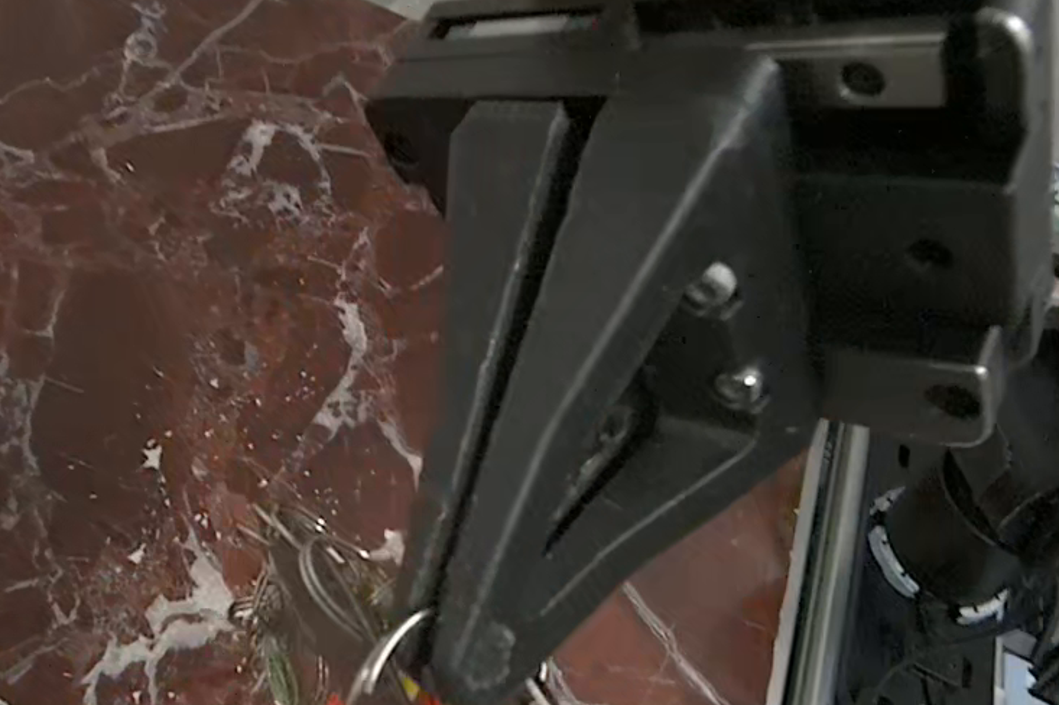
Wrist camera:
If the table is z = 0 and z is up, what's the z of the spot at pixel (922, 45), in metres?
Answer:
Roughly 0.348 meters
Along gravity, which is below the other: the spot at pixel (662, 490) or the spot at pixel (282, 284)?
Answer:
The spot at pixel (282, 284)
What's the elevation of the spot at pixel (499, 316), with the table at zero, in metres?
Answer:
Roughly 0.311 meters
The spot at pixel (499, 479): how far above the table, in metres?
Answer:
Roughly 0.305 meters
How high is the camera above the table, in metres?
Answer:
Roughly 0.410 meters
